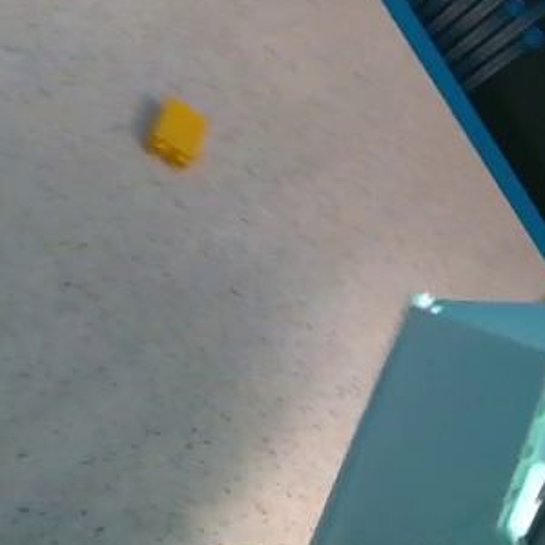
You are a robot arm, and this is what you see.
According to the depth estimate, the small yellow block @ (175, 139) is 46 cm from the camera.
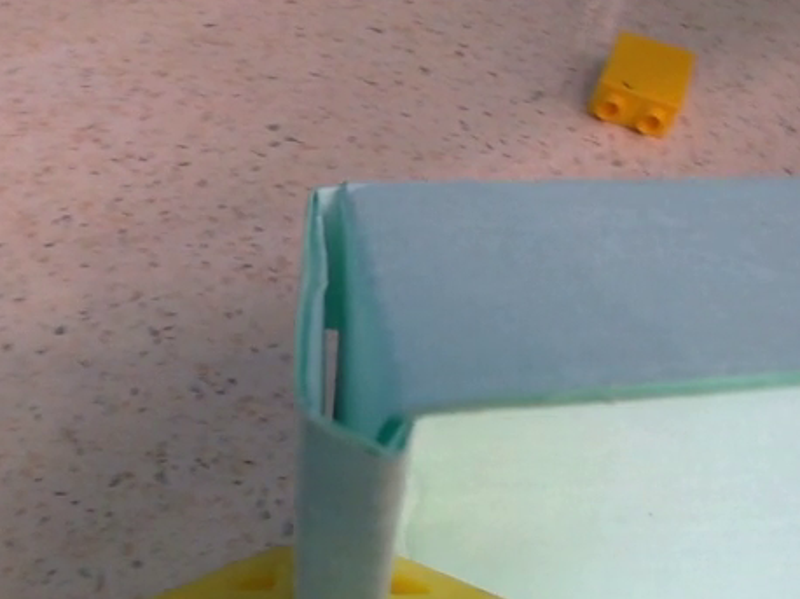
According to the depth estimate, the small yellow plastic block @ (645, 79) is 26 cm from the camera.
